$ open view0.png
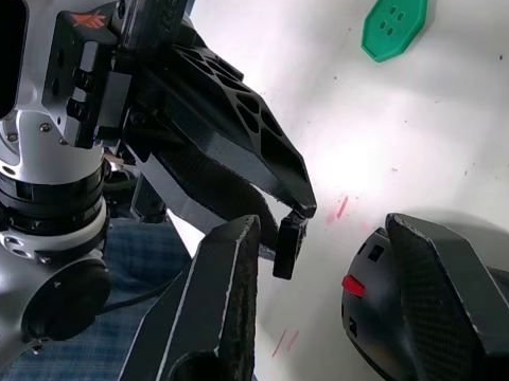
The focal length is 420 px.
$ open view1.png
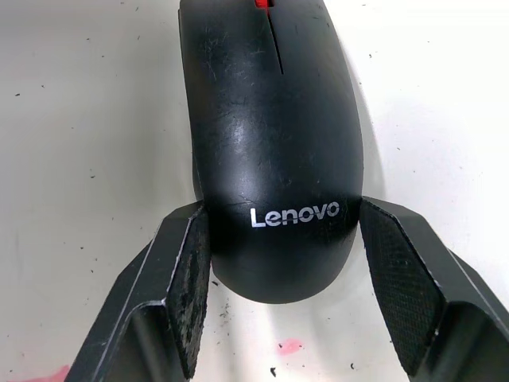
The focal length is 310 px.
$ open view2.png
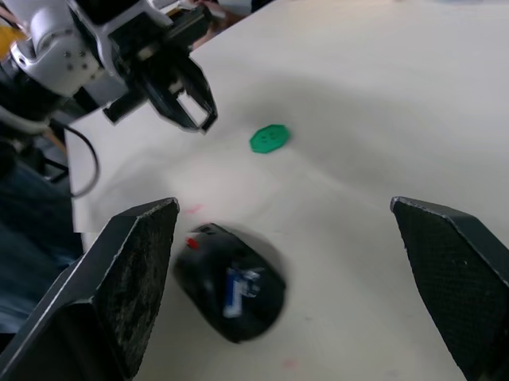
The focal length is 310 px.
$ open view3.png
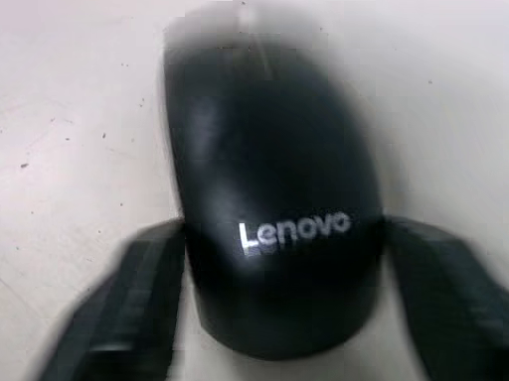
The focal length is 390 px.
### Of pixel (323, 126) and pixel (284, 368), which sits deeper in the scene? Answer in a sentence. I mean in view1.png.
Pixel (284, 368) is farther.

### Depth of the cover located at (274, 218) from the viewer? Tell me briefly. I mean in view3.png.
Around 8.9 cm.

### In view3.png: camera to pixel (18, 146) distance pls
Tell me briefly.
About 14.3 cm from the camera.

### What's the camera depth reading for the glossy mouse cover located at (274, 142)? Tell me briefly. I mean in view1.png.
8.7 cm from the camera.

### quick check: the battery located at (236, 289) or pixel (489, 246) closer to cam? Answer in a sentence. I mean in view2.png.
The nearer one is pixel (489, 246).

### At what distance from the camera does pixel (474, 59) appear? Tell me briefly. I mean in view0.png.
Maybe 19.3 cm.

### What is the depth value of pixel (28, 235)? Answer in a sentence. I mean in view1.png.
Pixel (28, 235) sits about 11.2 cm away.

